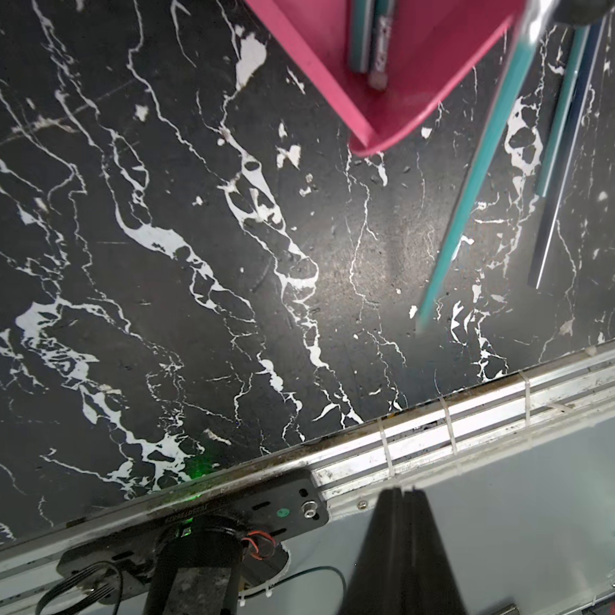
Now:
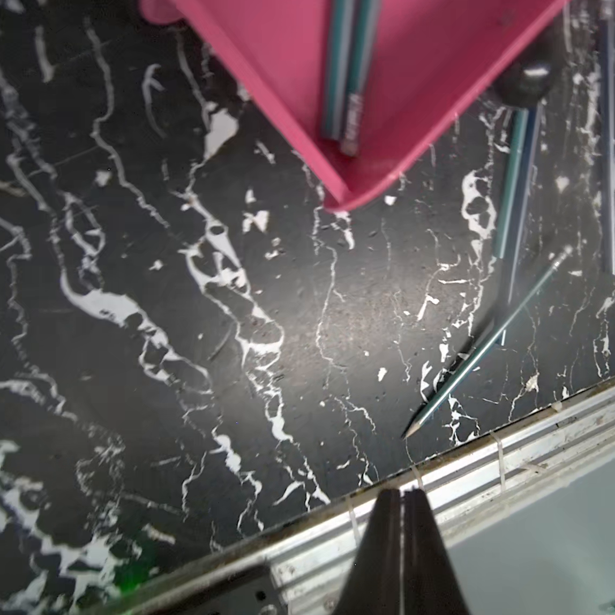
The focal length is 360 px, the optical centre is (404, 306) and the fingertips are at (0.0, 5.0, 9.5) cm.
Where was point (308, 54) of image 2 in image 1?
out of view
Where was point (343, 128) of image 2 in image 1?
[371, 58]
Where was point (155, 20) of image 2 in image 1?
out of view
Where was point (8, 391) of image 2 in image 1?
[85, 312]
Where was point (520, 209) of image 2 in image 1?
[570, 141]
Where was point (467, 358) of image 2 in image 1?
[500, 299]
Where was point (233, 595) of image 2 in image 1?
[281, 490]
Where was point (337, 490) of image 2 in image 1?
[370, 413]
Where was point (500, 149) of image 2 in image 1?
[553, 70]
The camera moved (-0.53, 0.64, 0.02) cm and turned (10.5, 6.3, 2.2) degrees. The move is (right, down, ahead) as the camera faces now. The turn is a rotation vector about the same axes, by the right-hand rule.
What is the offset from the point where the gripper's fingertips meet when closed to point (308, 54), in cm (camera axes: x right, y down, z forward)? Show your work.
Match in image 1: out of view, so can't triangulate
Depth by eye ≈ 12.1 cm
Right of the camera ≈ -3.2 cm
Down from the camera ≈ -7.9 cm
Offset = (right, down, depth) - fingertips = (-3.2, -7.9, 12.1) - (0.0, 5.0, 9.5) = (-3.2, -12.9, 2.6) cm
Between the fingers? no
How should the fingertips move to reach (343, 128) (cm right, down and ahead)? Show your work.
Match in image 1: (371, 58)
Lens distortion: small, but non-square pixels can throw off triangulation
Depth by eye ≈ 13.1 cm
Right of the camera ≈ -2.2 cm
Down from the camera ≈ -6.1 cm
Offset = (right, down, depth) - fingertips = (-2.2, -6.1, 13.1) - (0.0, 5.0, 9.5) = (-2.2, -11.1, 3.6) cm
Between the fingers? no
